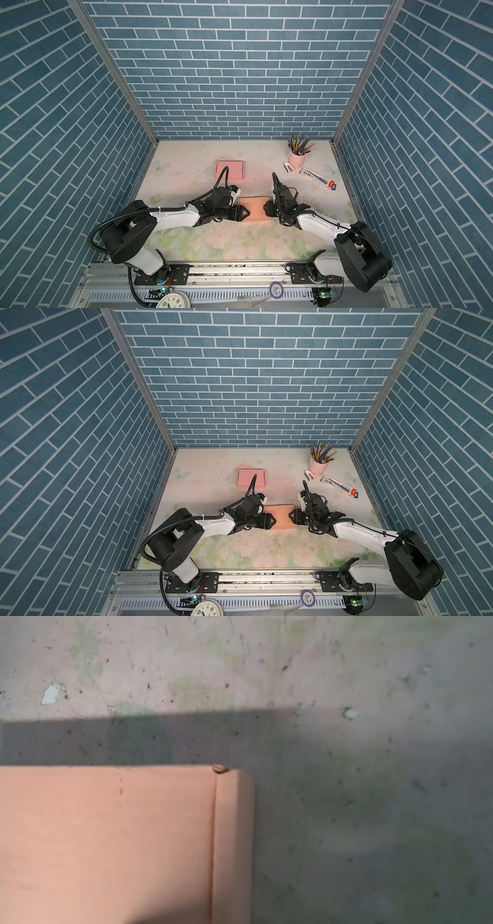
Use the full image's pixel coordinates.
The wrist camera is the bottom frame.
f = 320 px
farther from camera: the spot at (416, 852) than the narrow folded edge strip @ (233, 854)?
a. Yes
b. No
a
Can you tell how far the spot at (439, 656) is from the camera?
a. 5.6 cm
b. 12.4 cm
b
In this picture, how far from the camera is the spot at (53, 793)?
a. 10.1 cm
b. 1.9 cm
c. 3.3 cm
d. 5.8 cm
a
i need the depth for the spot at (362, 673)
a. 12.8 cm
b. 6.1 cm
a
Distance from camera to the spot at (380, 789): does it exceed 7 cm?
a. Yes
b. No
a
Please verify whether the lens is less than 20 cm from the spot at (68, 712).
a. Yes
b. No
a
